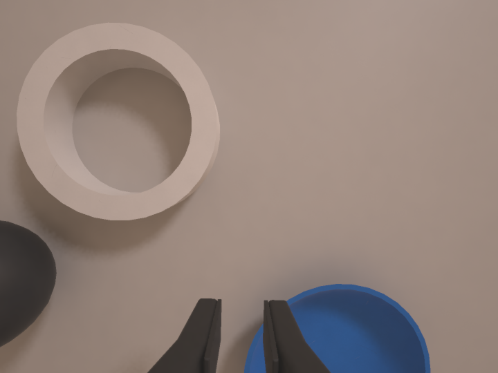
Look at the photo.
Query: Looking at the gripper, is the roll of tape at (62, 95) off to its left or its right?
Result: Left
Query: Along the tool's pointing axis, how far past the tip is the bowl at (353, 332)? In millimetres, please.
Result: 59mm
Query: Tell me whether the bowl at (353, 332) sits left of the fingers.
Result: No
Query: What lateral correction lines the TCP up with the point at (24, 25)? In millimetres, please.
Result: Left: 129mm
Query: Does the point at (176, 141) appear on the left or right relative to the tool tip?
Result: Left
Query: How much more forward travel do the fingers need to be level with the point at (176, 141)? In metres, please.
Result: 0.058m
